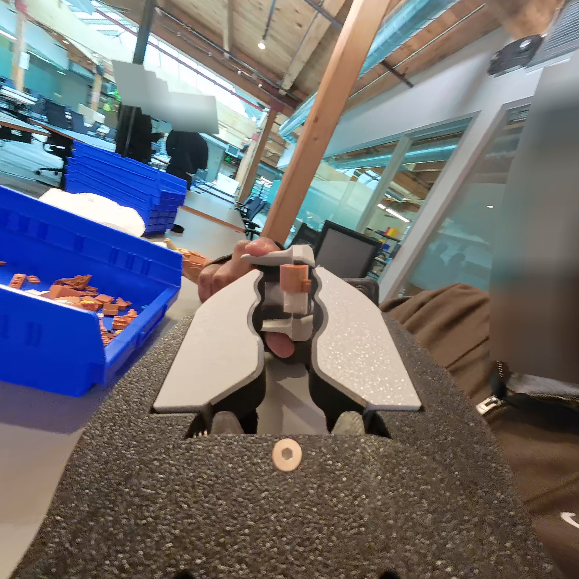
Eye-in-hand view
1. Say the depth of point (323, 48). I need it in metres.
3.76 meters
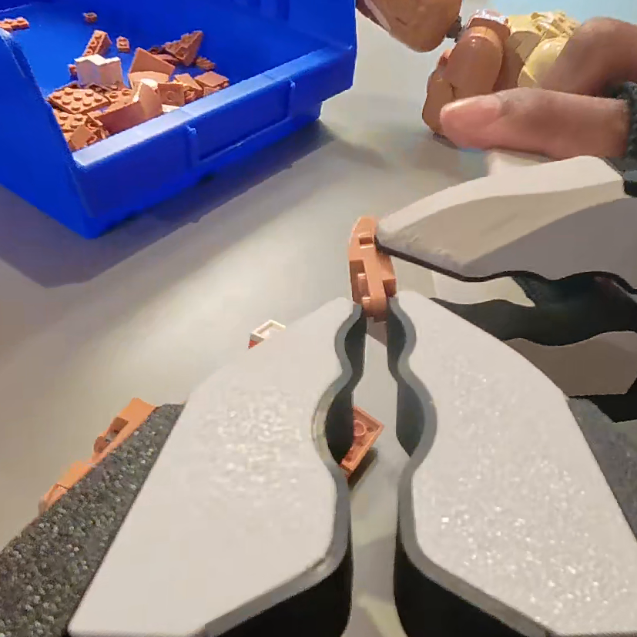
2. Say the depth of the small brown brick @ (369, 268). I need it in metres.
0.14 meters
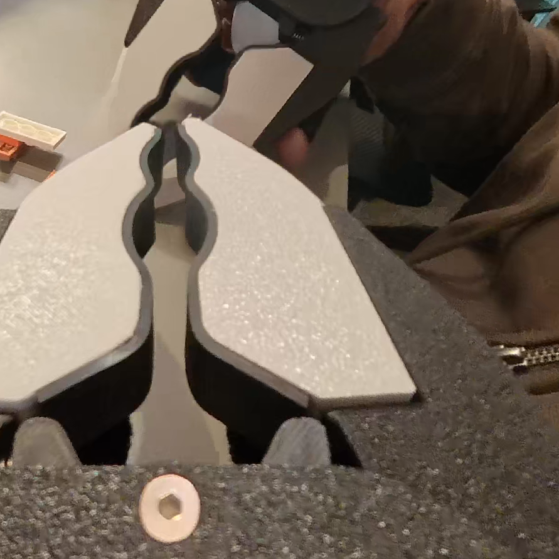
3. Say the depth of point (478, 359). I need it in metres.
0.08 meters
